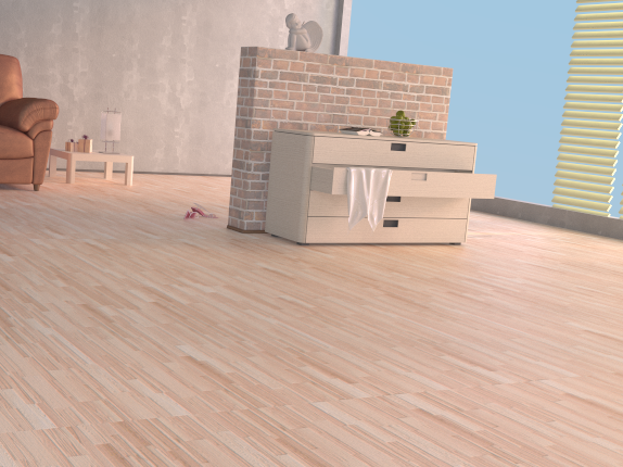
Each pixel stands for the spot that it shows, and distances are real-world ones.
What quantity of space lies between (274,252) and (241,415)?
2.62 m

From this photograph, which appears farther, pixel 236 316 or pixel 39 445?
pixel 236 316

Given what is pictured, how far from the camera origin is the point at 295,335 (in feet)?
10.4

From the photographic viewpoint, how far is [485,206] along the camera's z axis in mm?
8034

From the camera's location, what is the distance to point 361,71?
578cm

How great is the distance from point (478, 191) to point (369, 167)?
0.63m

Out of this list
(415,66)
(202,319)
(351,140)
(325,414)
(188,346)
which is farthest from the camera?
(415,66)

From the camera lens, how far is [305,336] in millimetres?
3179

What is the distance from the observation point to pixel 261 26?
9.45 metres

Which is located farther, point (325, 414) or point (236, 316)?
point (236, 316)

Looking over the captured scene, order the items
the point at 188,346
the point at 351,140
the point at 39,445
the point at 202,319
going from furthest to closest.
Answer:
the point at 351,140, the point at 202,319, the point at 188,346, the point at 39,445

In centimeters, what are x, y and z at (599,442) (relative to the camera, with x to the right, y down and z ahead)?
(70, 51, 237)

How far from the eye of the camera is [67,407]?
7.37ft

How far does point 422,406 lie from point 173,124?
22.8ft

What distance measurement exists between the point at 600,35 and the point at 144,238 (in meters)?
3.89

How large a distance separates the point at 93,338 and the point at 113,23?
247 inches

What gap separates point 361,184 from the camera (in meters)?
5.07

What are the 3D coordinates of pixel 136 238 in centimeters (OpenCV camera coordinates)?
(-91, 3, 498)

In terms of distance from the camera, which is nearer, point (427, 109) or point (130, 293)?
point (130, 293)

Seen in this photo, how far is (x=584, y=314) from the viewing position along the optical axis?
3991mm

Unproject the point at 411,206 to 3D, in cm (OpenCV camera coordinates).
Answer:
(57, -15, 556)

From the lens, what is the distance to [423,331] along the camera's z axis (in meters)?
3.40

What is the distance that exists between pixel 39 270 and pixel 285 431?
78.0 inches
